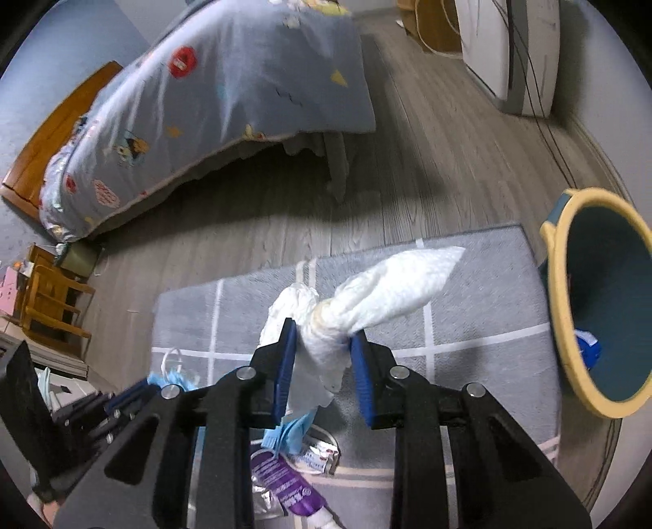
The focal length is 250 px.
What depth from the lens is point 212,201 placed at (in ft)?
2.60

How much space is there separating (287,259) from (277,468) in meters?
0.46

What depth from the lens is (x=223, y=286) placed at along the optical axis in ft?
1.02

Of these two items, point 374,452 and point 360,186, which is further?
point 360,186

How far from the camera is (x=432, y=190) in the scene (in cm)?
52.9

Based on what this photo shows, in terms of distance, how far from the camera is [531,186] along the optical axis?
0.44 metres

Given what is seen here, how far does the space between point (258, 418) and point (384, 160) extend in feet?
2.18

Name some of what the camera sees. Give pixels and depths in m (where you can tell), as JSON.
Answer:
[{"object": "purple wrapper", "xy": [289, 488]}, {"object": "wooden chair", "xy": [49, 301]}, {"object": "rug", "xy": [481, 301], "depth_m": 0.199}, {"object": "twisted white tissue", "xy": [383, 285], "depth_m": 0.118}, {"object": "blue patterned quilt", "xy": [228, 94], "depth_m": 0.378}]

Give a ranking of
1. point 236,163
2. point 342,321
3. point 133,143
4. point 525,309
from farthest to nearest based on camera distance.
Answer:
point 236,163, point 133,143, point 525,309, point 342,321

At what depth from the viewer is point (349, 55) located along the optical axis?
31.4 cm

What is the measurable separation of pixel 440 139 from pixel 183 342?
756mm

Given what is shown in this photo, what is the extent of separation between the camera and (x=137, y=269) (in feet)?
2.71

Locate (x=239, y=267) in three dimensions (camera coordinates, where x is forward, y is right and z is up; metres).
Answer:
(0.625, -0.217, -0.002)

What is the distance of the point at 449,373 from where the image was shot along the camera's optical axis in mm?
187

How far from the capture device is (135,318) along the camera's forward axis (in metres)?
0.71

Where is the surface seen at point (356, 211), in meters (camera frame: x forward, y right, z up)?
(0.572, 0.078, 0.128)

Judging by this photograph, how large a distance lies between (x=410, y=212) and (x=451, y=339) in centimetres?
38.6
